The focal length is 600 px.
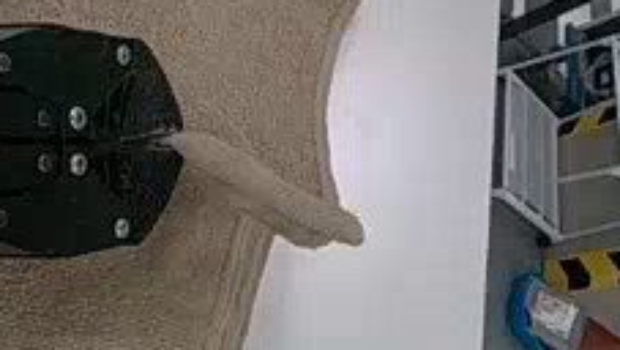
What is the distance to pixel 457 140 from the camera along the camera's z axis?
1.517ft

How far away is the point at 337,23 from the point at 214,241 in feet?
0.540

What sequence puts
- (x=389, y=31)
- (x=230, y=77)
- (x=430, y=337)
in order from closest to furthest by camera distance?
(x=230, y=77), (x=430, y=337), (x=389, y=31)

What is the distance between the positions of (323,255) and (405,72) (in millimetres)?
169

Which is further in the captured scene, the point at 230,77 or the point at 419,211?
the point at 419,211

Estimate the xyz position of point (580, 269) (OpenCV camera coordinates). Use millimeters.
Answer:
(983, 344, 2079)

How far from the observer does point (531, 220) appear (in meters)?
2.065

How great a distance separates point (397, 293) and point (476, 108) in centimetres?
19.8

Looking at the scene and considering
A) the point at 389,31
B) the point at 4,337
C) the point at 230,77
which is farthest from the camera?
the point at 389,31

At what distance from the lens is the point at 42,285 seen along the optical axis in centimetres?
22.8

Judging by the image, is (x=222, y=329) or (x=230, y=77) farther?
(x=230, y=77)

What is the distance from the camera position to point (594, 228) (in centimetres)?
203.0

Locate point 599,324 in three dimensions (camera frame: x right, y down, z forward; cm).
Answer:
(121.2, 62.5, 239.3)

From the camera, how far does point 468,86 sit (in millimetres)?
494

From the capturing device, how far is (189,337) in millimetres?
264

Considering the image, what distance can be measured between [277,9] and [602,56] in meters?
2.530

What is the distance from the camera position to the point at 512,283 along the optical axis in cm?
199.3

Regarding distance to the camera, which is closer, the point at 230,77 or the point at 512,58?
the point at 230,77

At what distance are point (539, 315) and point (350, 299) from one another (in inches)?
69.14

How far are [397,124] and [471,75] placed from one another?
12.8 centimetres

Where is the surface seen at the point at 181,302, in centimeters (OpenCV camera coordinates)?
(-5.4, 5.4, 26.5)

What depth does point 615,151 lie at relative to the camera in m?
2.131

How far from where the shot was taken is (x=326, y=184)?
32.7cm
